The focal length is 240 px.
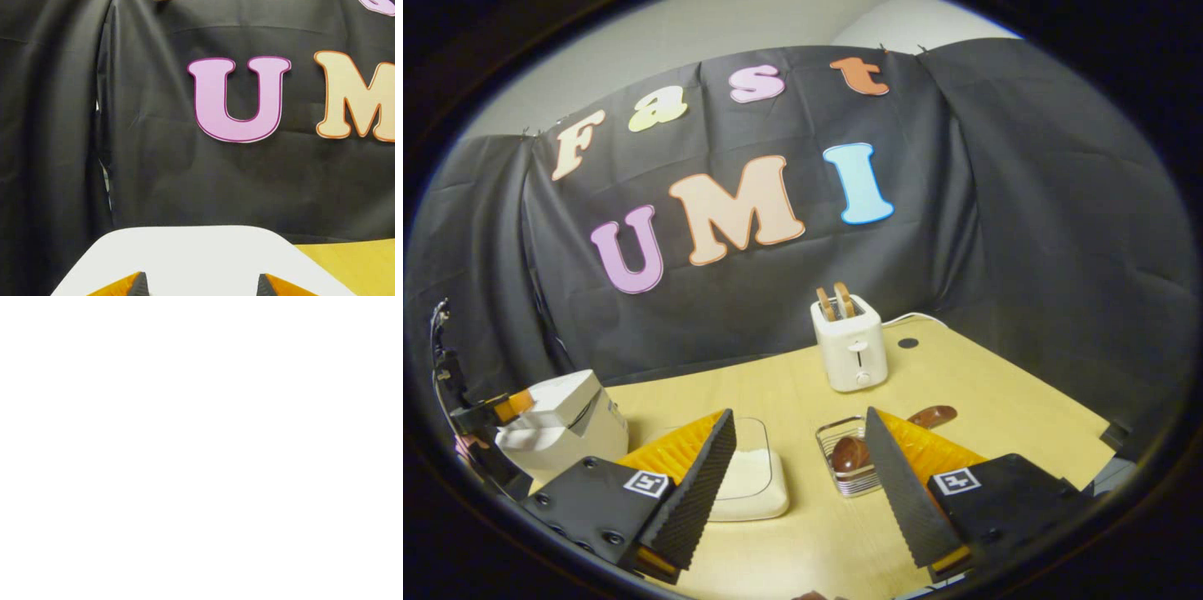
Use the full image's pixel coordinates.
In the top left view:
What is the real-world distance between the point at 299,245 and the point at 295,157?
0.907 ft

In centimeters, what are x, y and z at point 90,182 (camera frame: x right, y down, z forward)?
(-30.6, 10.6, 61.8)

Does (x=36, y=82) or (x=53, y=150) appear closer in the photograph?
(x=36, y=82)

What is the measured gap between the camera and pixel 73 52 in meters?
0.55

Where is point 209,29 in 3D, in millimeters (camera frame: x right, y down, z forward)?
(34, -423, 645)

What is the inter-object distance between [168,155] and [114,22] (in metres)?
0.53

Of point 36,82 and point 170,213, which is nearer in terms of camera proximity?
point 36,82

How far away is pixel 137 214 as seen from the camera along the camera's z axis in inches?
26.09

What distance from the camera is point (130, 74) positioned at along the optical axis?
0.65 meters

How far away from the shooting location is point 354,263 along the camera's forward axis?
15.96 inches

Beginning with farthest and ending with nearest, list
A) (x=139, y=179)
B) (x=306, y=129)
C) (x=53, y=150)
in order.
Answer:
(x=139, y=179)
(x=306, y=129)
(x=53, y=150)

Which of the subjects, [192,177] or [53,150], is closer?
[53,150]

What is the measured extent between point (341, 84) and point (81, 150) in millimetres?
744

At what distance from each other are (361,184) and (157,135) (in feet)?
2.05

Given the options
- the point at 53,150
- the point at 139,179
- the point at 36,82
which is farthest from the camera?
the point at 139,179

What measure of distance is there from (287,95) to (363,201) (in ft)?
1.41

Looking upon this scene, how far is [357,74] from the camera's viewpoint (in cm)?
53.2

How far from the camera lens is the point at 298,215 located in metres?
0.62

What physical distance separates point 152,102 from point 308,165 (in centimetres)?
48.9

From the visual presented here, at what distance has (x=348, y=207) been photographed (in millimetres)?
585

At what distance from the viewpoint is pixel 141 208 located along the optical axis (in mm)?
664

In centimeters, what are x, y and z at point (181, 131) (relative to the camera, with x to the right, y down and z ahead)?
(-4.7, -5.5, 67.2)

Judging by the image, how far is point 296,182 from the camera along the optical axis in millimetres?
623
